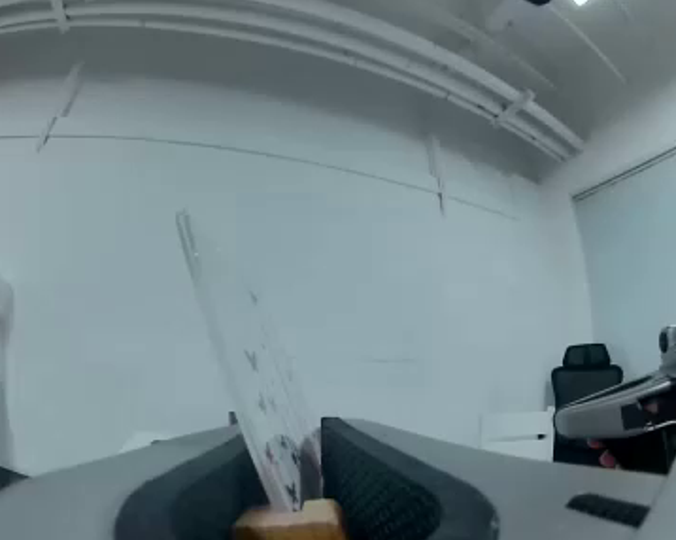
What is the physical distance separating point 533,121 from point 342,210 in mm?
1844

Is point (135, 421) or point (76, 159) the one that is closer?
point (135, 421)

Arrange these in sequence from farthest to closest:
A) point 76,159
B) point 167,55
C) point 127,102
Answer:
point 167,55 → point 127,102 → point 76,159

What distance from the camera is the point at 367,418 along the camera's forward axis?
1364 millimetres

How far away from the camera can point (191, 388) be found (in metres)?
1.097

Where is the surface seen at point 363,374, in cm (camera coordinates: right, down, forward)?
(13.8, 53.8, 141.5)

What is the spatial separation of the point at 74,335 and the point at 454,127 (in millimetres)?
2970

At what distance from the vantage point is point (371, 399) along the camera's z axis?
54.97 inches

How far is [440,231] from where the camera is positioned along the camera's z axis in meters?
1.863

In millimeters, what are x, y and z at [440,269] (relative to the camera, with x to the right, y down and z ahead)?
(651, -9, 1780)

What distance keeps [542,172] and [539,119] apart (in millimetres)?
839

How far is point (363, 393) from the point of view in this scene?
138.9cm

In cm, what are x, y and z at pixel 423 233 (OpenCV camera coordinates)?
(54.7, -23.5, 179.8)

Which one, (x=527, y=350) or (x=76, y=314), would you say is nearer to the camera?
(x=76, y=314)

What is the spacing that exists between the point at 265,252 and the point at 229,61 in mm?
1435

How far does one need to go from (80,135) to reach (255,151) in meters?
1.038

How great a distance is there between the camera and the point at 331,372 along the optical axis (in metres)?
1.355

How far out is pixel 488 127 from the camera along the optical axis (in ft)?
8.199

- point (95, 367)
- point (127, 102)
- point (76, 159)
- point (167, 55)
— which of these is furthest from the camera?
point (167, 55)

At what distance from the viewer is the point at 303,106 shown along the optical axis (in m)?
1.741

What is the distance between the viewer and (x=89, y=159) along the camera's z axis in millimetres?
1140

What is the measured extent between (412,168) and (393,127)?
0.360 metres

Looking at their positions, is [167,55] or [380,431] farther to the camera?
[167,55]
